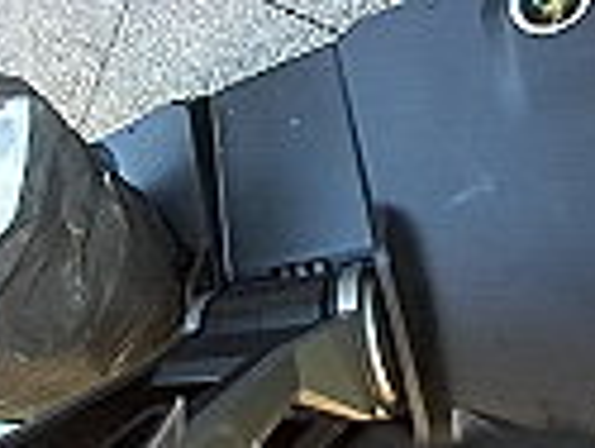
The trash bag at x=88, y=288 sits 33 cm from the camera.
The surface at x=178, y=340 and the surface at x=235, y=259 differ in depth, and the closer of them is the surface at x=178, y=340.
A straight line from the trash bag at x=88, y=288 to the surface at x=240, y=40 would be 58 cm long.
The surface at x=178, y=73 lies at roughly 82 cm from the camera.
Between the surface at x=235, y=259 and the surface at x=202, y=283, the distance is 6 cm.
